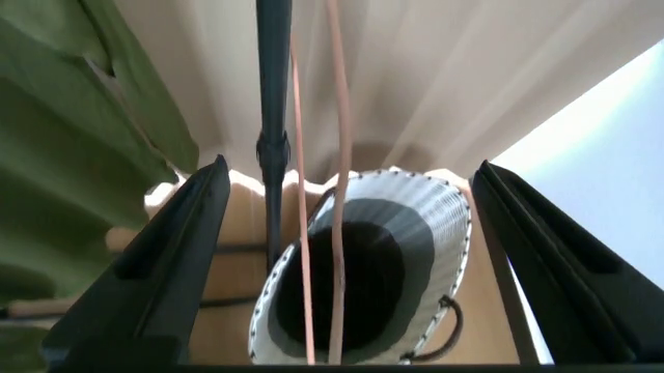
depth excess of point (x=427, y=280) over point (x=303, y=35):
21.4 cm
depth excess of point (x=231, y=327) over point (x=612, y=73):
20.5 cm
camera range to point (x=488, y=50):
66.8 cm
